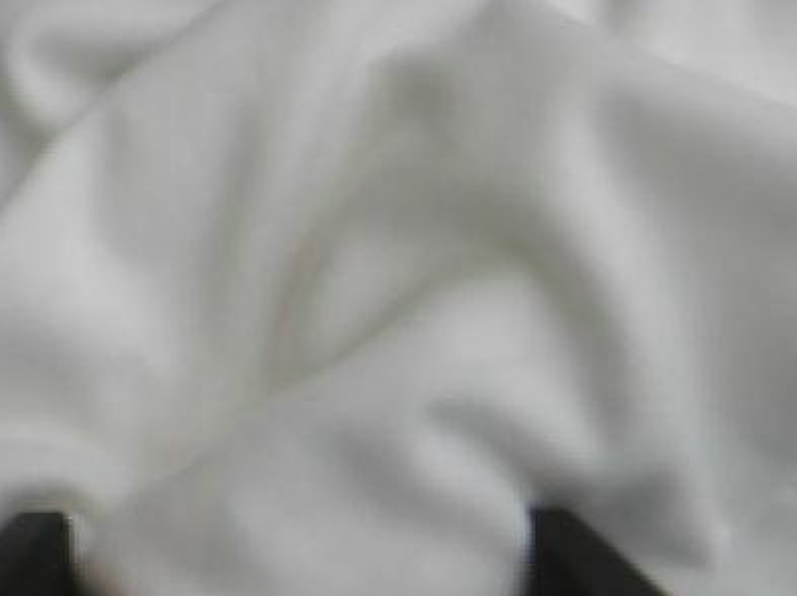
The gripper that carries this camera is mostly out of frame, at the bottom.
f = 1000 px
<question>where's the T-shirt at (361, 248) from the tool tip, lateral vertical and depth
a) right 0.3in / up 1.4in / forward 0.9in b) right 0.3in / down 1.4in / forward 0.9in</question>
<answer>a</answer>
